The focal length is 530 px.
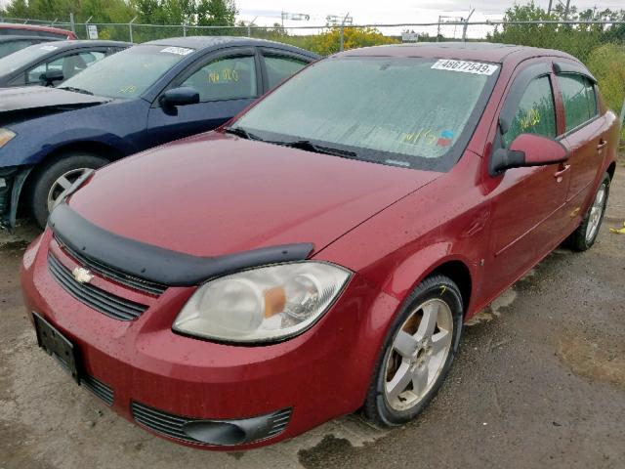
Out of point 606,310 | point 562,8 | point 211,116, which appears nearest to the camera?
point 606,310

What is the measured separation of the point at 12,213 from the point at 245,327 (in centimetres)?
280

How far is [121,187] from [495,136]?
167 centimetres

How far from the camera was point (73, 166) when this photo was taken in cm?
396

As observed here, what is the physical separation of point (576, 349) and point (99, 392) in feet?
8.02

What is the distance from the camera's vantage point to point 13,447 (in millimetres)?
2066

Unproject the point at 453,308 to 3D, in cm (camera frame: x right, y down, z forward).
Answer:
(62, 32, 234)

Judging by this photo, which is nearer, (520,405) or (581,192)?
(520,405)

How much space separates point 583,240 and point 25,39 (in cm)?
825

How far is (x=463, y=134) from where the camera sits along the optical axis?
7.89ft

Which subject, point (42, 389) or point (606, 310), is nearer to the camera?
point (42, 389)

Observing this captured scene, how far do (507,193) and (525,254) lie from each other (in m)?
0.60

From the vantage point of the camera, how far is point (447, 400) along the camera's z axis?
2.44m

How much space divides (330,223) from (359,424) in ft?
3.07

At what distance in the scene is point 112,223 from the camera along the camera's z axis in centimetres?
194

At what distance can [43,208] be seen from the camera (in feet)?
12.7

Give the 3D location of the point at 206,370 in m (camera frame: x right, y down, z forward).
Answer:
(-0.31, 0.40, 1.58)

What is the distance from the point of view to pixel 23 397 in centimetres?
236

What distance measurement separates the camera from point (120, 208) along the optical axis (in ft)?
6.65

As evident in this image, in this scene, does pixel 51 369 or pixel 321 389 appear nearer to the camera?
pixel 321 389

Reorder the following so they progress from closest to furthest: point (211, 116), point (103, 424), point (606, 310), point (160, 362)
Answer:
1. point (160, 362)
2. point (103, 424)
3. point (606, 310)
4. point (211, 116)

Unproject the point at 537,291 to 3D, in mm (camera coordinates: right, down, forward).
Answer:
(1523, 387, 3604)

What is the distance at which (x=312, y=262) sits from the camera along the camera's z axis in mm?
1707
